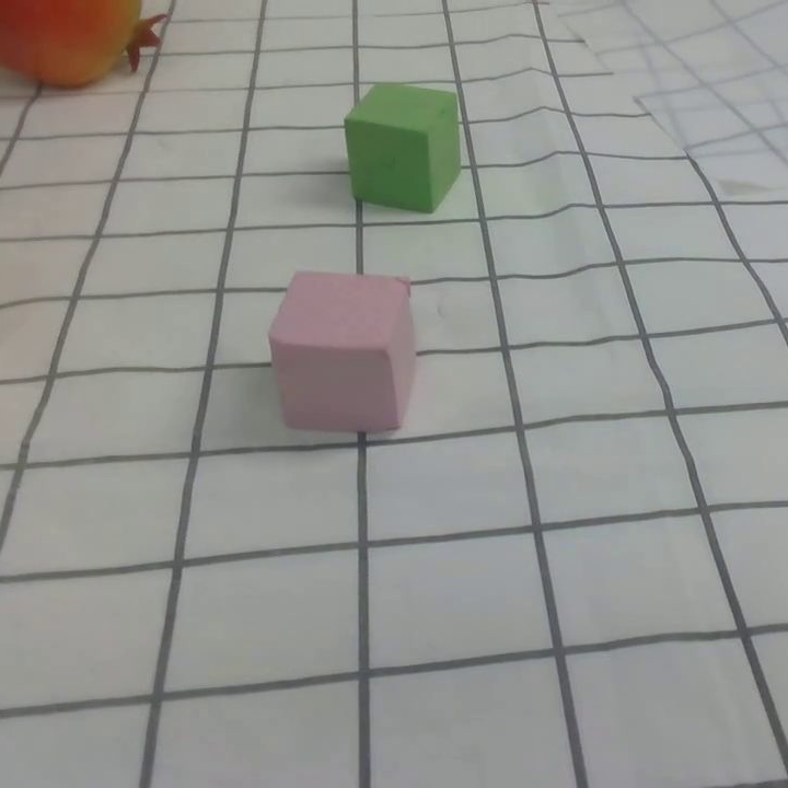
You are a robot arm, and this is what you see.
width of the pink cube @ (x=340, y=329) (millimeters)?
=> 44 mm
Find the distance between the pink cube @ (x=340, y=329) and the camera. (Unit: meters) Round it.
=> 0.29 m
